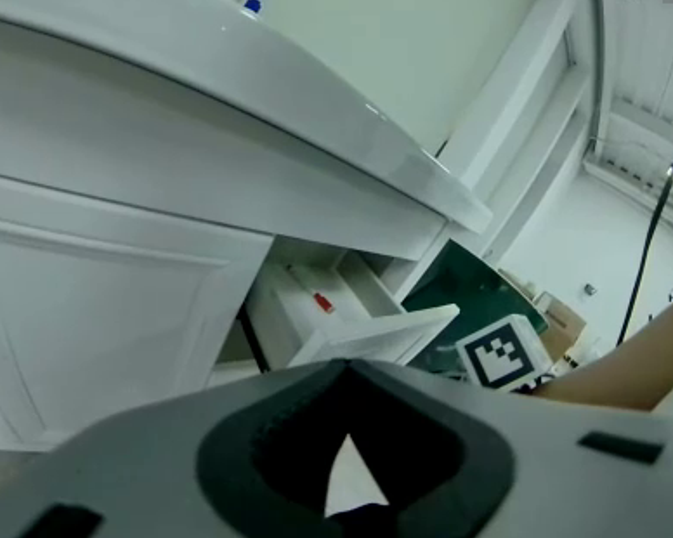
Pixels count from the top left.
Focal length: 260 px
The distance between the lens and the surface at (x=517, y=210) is 244 centimetres.
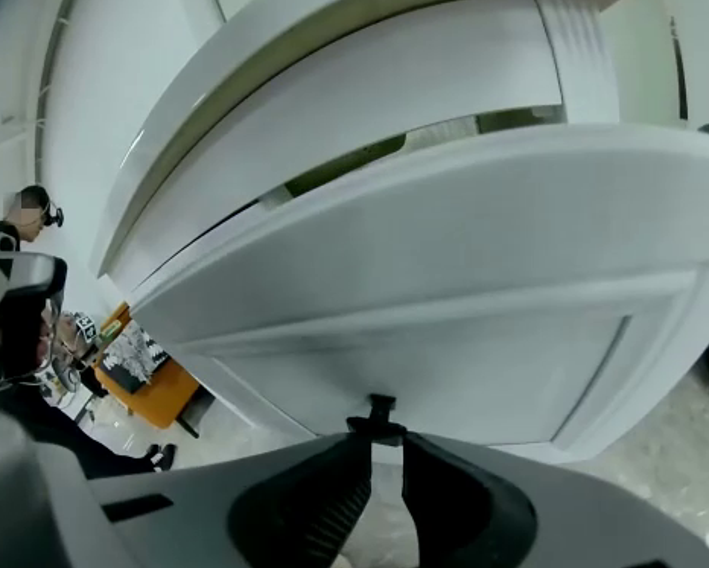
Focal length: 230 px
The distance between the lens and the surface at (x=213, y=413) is 96 centimetres.
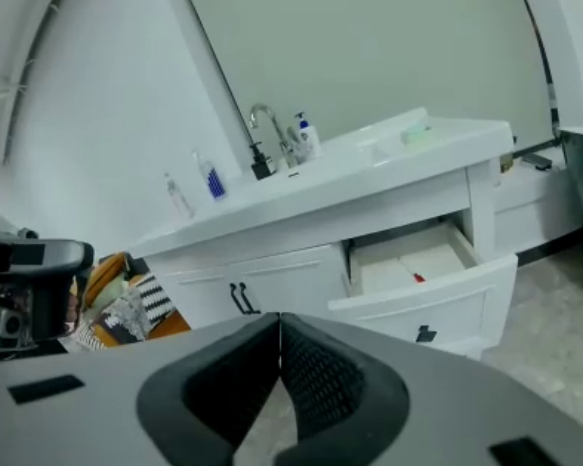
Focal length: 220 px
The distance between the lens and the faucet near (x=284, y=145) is 77 centimetres.
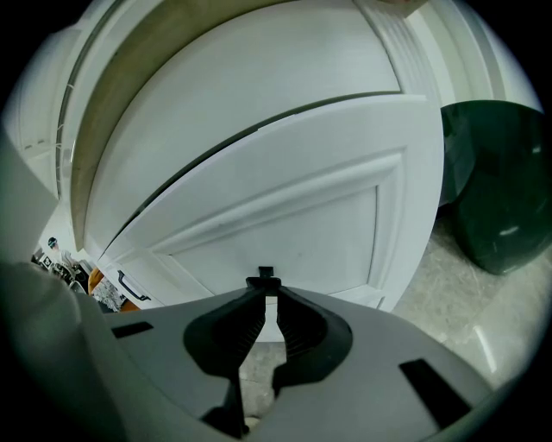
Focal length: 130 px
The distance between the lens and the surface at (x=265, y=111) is 6 centimetres.
